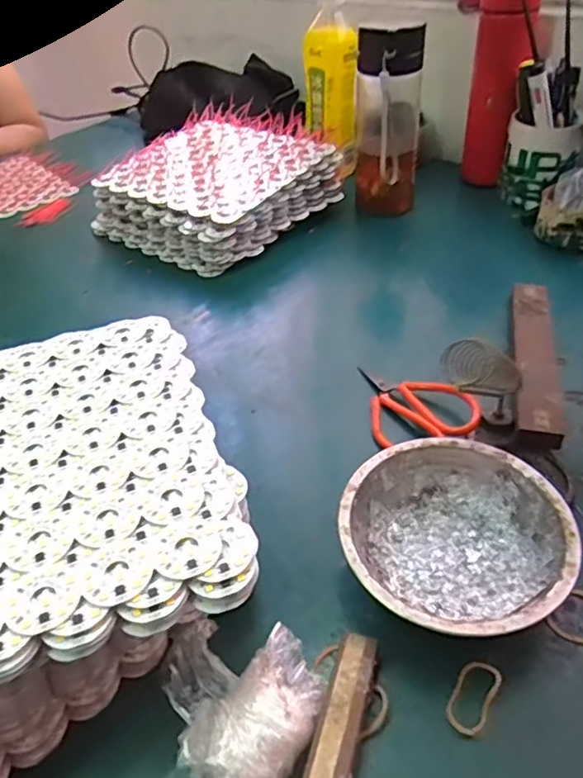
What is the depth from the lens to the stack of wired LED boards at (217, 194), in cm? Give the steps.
Edge pixels: (112, 241), (303, 128)
Actual span across the line of sight: about 27.1 cm
Span in pixels = sqrt((303 - 112)^2 + (241 - 128)^2) = 222 px
Focal length: about 590 px
Distance from the camera = focal length * actual span / span in pixels = 590 * 27.1 / 222 = 72.0 cm
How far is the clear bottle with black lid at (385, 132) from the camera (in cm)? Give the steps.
Edge pixels: (392, 25), (383, 217)
Actual span across the line of sight: about 21.6 cm
Span in pixels = sqrt((392 - 383)^2 + (217 - 25)^2) = 192 px
Distance from the camera = focal length * actual span / span in pixels = 590 * 21.6 / 192 = 66.4 cm
